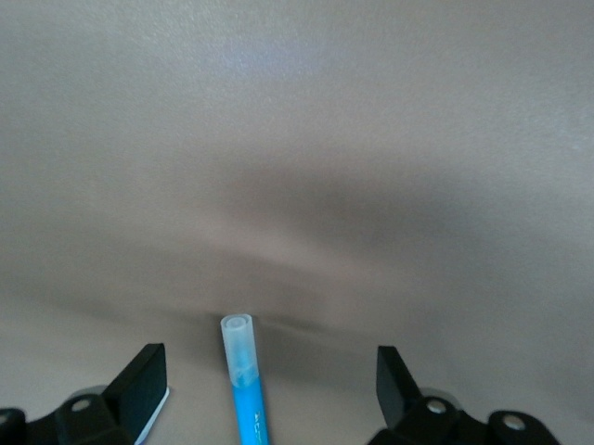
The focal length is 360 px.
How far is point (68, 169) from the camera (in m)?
0.17
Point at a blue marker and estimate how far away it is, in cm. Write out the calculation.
Pixel: (236, 326)
Edges: (231, 382), (259, 378)
Span in the image = √((259 - 231)² + (382 - 378)²) = 28 px
Physical span ≈ 1.4 cm
Distance from the camera = focal length · physical span / span in the image = 360 · 1.4 / 28 = 18.0 cm
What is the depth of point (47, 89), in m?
0.15
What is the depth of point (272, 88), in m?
0.15
